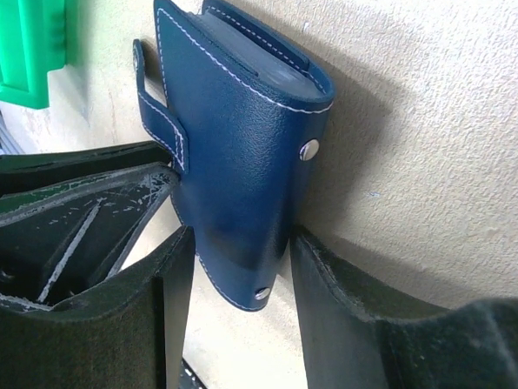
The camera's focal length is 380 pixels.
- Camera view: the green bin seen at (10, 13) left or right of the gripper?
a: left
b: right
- a: left
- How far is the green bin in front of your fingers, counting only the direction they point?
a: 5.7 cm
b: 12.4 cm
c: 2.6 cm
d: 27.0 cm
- b: 12.4 cm
